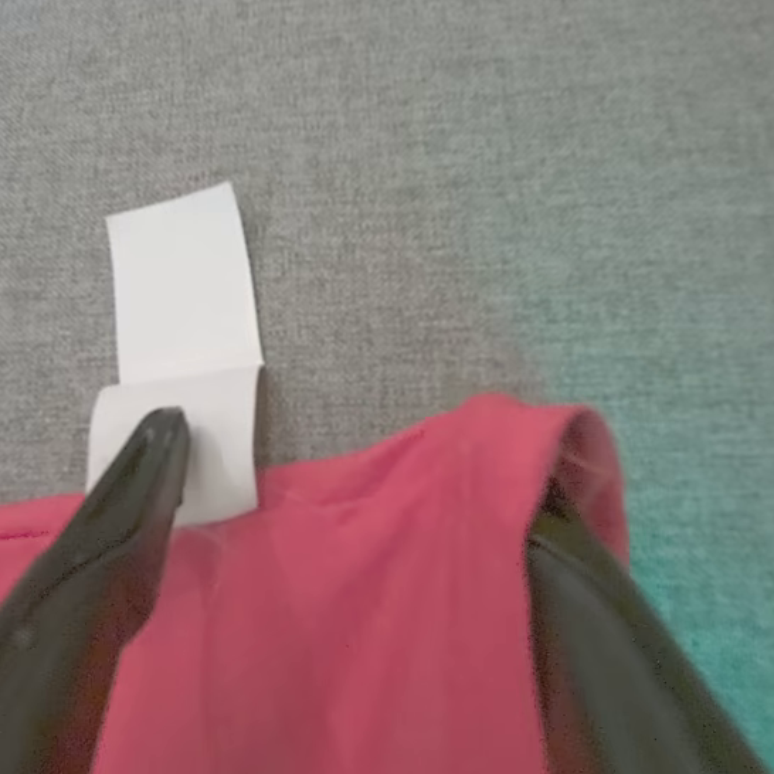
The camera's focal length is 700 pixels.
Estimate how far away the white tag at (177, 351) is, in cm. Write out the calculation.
Real span: about 2.7 cm
Edges: (115, 348), (263, 356)
Apparent span = sqrt((263 - 115)^2 + (356 - 348)^2) = 148 px
Depth = focal length * real span / apparent span = 700 * 2.7 / 148 = 12.8 cm
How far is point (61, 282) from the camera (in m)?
0.13
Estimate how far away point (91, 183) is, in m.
0.14
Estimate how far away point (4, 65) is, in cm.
15.0
